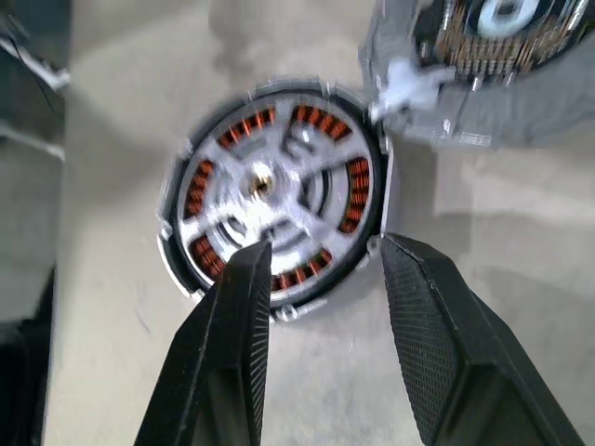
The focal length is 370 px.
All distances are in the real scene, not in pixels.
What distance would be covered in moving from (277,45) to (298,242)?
107 mm

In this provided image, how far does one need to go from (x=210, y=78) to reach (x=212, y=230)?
0.10 meters

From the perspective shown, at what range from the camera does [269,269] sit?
0.09m

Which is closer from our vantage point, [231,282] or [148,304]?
[231,282]

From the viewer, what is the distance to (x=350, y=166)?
0.12 m

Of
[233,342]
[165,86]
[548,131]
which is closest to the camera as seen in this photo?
[233,342]

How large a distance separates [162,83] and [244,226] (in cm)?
12.0

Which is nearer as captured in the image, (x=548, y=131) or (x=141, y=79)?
(x=548, y=131)

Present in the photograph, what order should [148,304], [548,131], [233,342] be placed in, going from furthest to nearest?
[148,304] > [548,131] > [233,342]

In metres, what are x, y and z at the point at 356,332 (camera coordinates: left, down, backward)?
(-0.021, 0.037, -0.123)

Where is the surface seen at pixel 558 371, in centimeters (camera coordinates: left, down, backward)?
(-7.4, 4.1, -10.0)

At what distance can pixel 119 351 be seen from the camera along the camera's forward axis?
0.16m

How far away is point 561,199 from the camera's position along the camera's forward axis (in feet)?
0.36

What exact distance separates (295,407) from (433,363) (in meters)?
0.08

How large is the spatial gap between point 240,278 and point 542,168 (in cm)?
10.0

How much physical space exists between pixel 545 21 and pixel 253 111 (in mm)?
93

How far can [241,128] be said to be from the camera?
0.14 meters

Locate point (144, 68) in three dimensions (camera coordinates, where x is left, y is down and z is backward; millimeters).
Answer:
(87, -90, -213)

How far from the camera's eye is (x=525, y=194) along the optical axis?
11.4 cm

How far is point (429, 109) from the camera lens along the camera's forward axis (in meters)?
0.11

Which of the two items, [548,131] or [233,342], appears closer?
[233,342]

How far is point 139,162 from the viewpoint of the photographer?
19.1 centimetres

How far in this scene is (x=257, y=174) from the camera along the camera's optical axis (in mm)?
131
